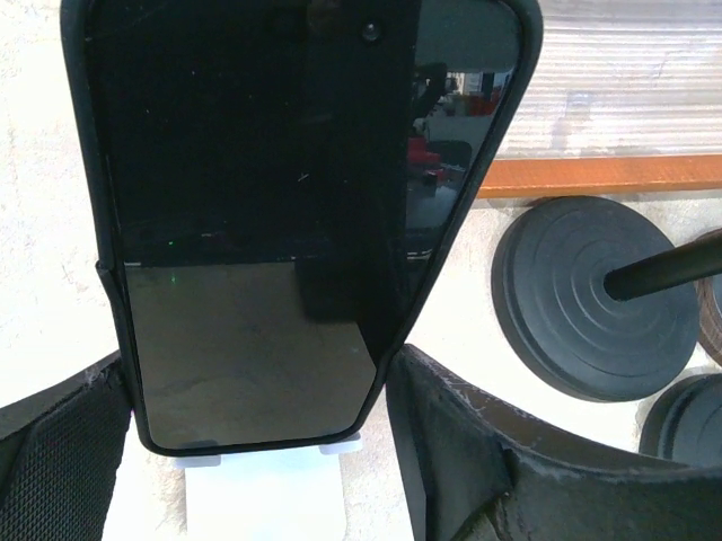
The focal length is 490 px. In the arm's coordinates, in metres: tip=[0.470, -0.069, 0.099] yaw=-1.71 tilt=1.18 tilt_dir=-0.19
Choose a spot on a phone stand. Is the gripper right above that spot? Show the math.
Phone stand: at (263, 495)
Where the gripper would land: (270, 357)
Gap right in the image: about 0.004 m
Gap up in the image: about -0.046 m
Image right, in the arm's axes = (cos(yaw), sin(yaw)) = (cos(-1.71), sin(-1.71)) = (-0.139, -0.990)
Image up, in the arm's axes = (-sin(yaw), cos(yaw)) = (0.990, -0.139)
Move = gap right * image right + gap up * image up = 0.004 * (-0.139, -0.990) + (-0.046) * (0.990, -0.139) = (-0.046, 0.002) m
Target = tip + move = (0.470, -0.069) + (-0.046, 0.002) = (0.424, -0.067) m
Length of the move = sqrt((-0.046)^2 + 0.002^2) = 0.046 m
Lined up (within 0.02 m)? 0.046 >= 0.02, so no
